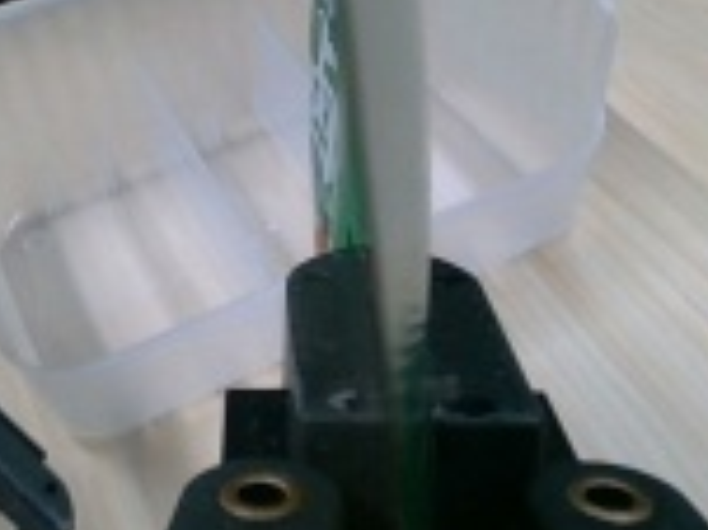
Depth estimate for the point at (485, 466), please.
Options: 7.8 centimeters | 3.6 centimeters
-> 7.8 centimeters
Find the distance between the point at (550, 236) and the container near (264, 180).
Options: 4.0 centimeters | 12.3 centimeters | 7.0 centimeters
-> 12.3 centimeters
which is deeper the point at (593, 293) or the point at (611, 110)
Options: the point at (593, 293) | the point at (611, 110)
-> the point at (611, 110)
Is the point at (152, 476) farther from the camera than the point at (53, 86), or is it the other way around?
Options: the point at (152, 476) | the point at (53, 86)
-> the point at (53, 86)
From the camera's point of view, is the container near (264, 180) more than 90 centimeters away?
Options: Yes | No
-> No
